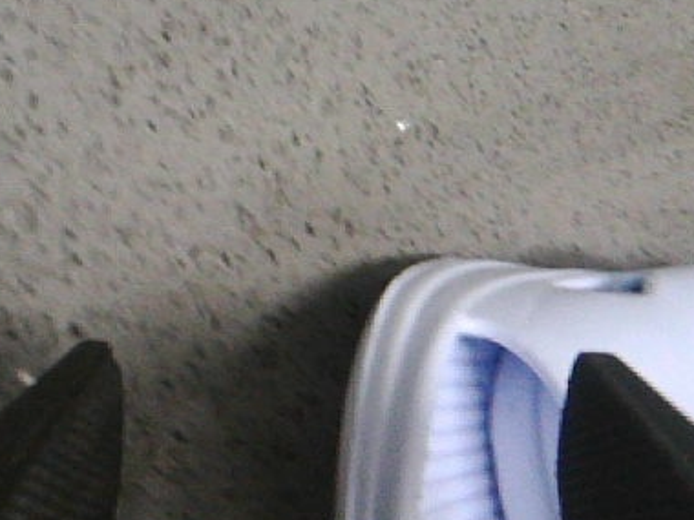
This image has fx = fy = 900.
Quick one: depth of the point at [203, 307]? 0.174 m
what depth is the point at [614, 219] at 0.279 m
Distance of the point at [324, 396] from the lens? 0.190 m
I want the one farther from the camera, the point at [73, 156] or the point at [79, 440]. the point at [73, 156]
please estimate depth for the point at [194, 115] 0.181 m
